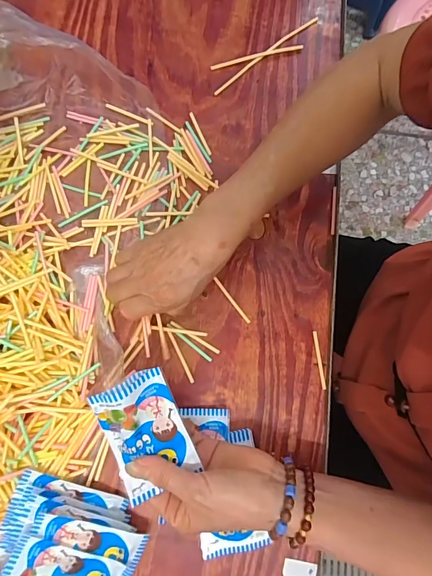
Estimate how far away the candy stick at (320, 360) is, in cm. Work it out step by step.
Edges: (313, 330), (324, 390)
Physical size ≈ 6.7 cm
Size in the image = √((324 - 313)² + (390 - 330)²) = 61 px
Focal length ≈ 370 px
Distance = focal length · physical size / size in the image = 370 · 6.7 / 61 = 40.6 cm
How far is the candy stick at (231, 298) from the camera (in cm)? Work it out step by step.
Edges: (214, 278), (249, 323)
Physical size ≈ 6.5 cm
Size in the image = √((249 - 214)² + (323 - 278)²) = 57 px
Distance = focal length · physical size / size in the image = 370 · 6.5 / 57 = 42.2 cm
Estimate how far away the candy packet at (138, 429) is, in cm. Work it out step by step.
Edges: (113, 386), (159, 494)
Physical size ≈ 9.6 cm
Size in the image = √((159 - 113)² + (494 - 386)²) = 117 px
Distance = focal length · physical size / size in the image = 370 · 9.6 / 117 = 30.4 cm
